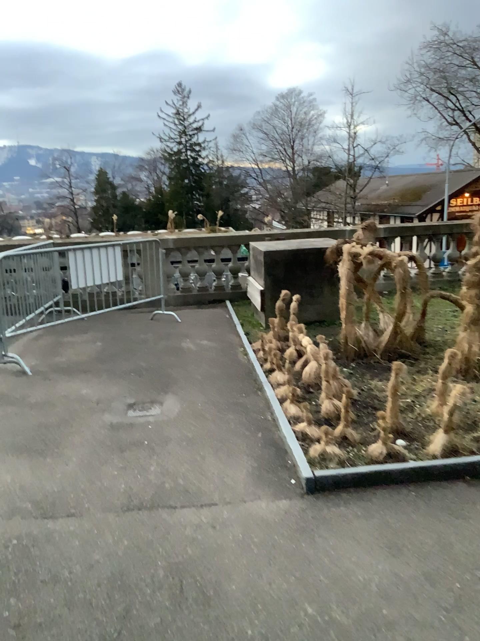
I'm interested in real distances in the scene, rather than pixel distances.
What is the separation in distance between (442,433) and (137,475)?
1.80 meters

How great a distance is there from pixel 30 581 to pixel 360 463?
1730 millimetres

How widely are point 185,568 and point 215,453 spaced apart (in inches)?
43.0

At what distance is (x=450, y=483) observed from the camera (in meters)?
2.84

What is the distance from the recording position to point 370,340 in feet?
15.9

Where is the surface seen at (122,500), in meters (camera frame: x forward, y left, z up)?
(2.80, 0.61, -0.98)

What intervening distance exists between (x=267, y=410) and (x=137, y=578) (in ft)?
6.28

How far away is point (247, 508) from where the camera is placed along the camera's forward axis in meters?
2.70

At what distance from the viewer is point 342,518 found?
2574mm

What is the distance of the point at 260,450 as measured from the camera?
3352mm

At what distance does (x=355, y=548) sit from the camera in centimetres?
235

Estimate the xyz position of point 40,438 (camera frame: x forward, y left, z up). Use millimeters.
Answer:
(3633, 1358, -850)

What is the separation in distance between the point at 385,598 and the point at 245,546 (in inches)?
25.1

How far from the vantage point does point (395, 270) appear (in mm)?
4688

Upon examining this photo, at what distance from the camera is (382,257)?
4.88 meters

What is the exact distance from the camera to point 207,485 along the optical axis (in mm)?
2938

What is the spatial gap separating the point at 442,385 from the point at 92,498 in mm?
2254

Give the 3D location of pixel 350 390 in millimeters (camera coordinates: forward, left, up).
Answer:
(3910, -816, -566)
